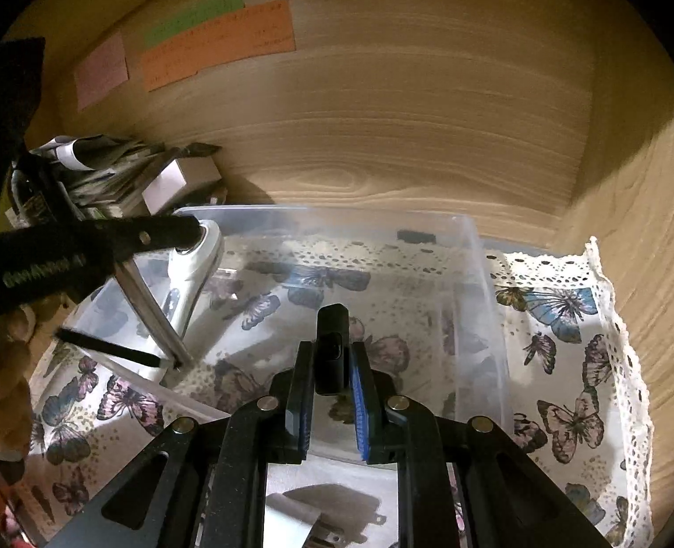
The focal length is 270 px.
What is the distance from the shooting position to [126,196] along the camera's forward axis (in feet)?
0.776

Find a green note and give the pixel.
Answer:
[194,22]

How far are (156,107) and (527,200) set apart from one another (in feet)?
1.532

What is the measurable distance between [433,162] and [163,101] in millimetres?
333

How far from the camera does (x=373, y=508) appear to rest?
0.359 ft

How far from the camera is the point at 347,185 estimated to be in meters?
0.295

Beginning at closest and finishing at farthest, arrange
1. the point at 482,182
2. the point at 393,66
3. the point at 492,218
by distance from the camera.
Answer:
1. the point at 393,66
2. the point at 482,182
3. the point at 492,218

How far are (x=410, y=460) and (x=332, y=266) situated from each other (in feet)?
0.681

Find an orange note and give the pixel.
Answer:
(220, 42)

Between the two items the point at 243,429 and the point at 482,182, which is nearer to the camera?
the point at 243,429

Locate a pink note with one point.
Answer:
(100, 71)

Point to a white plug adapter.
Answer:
(291,526)

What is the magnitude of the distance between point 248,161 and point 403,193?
182 mm

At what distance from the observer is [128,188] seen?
0.765 feet

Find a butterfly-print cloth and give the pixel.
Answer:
(570,337)

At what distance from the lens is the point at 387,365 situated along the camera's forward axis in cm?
17.8

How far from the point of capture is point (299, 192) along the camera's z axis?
0.312 meters

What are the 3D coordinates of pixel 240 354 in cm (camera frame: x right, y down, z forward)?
(-7.2, 6.0, 19.0)

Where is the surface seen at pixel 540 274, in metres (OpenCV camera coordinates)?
(0.198, -0.002, 0.212)

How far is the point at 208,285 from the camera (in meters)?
0.247

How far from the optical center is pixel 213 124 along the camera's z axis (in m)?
0.263

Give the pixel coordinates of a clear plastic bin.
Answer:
(477, 266)

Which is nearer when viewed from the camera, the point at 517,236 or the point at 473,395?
the point at 473,395
